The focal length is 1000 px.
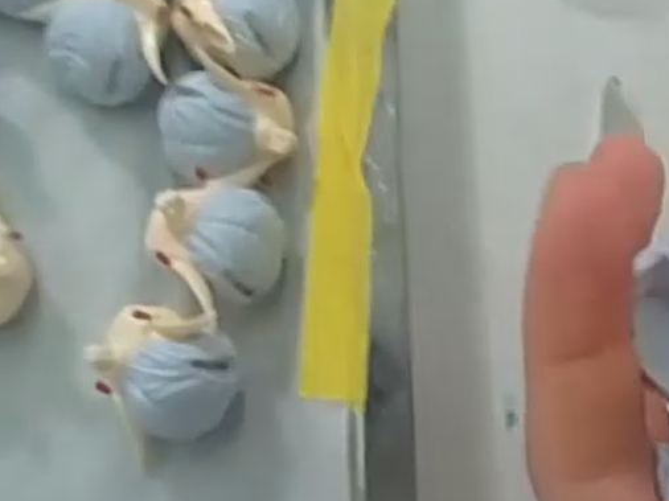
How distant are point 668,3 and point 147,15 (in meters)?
0.128

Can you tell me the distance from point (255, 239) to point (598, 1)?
0.110 meters

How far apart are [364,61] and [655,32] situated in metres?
0.079

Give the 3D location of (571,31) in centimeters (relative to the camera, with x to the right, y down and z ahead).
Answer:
(5.7, -5.3, 24.5)

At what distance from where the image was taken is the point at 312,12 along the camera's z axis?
22.8 centimetres

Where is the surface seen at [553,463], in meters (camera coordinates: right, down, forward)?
(0.030, 0.029, 0.144)

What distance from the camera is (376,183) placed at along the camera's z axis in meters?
0.206

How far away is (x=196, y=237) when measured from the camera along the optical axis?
199 mm

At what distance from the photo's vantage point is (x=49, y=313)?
0.210 meters

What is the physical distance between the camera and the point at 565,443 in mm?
143

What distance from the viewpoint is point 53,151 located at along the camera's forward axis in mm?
220

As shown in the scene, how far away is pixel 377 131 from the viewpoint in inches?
8.24

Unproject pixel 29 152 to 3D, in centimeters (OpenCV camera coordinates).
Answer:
(-6.8, -2.2, 21.9)

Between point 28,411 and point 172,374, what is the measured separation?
38mm

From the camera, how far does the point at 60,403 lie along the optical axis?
0.208 meters

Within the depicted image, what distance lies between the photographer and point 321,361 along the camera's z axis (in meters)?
0.202

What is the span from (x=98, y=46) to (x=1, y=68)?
3.3 cm

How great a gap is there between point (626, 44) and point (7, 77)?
5.78 inches
